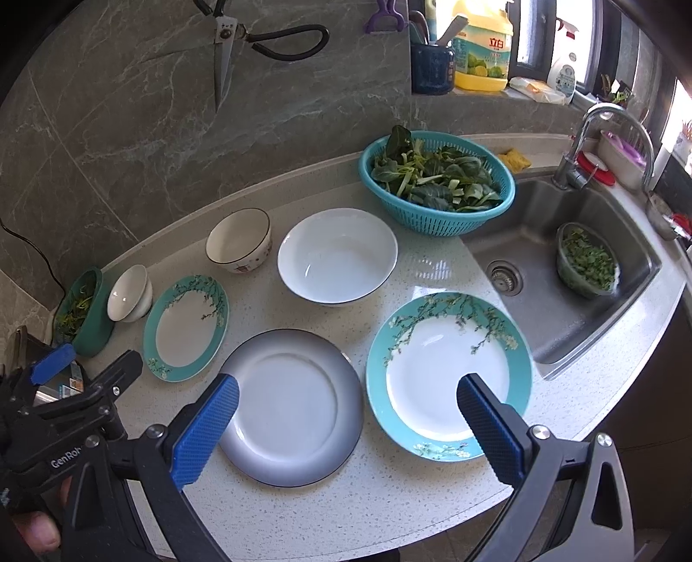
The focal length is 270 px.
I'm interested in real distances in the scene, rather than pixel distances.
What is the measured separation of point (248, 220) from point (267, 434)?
0.337m

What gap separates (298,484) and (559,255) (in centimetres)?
80.9

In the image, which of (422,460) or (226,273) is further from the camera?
(226,273)

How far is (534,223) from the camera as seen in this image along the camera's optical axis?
0.627 m

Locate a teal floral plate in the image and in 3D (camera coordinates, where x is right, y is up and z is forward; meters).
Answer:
[186, 328], at (-0.267, -0.045, 0.384)

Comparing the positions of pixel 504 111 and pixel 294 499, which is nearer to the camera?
pixel 294 499

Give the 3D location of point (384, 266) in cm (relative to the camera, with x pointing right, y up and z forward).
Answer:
(5.0, 4.7, 35.1)

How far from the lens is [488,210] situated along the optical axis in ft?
1.042

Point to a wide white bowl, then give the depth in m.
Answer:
[337, 255], 0.404 m

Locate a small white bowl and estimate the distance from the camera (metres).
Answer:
(129, 294), 0.400 metres

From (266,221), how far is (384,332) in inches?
10.18

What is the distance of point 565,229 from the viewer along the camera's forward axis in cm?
58.8

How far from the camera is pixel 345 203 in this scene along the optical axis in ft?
1.557

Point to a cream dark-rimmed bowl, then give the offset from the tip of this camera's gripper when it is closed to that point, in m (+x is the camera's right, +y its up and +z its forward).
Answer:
(239, 240), offset (-0.190, 0.144, 0.304)

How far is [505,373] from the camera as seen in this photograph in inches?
11.41

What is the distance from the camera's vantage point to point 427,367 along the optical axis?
0.313 m

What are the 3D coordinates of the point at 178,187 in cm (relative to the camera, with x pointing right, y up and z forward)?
(-30.4, 20.6, 37.8)

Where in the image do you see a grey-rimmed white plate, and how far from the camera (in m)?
[289, 407], 0.313 m

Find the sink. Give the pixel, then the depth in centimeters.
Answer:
(537, 306), 55.2 centimeters

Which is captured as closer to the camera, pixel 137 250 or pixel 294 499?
pixel 294 499

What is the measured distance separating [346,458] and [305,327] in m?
0.183

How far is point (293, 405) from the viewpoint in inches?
12.35

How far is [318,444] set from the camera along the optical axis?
28.7 centimetres
